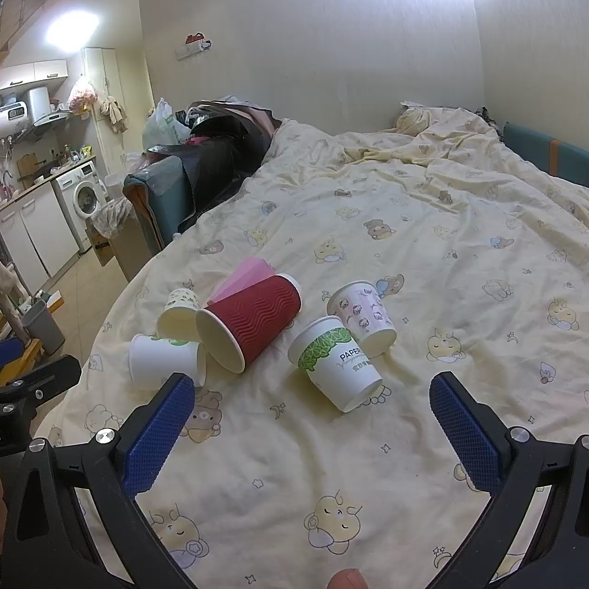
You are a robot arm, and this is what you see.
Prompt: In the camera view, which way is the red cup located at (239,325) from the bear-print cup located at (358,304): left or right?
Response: Left.

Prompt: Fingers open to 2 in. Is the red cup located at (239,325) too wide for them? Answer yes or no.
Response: Yes.

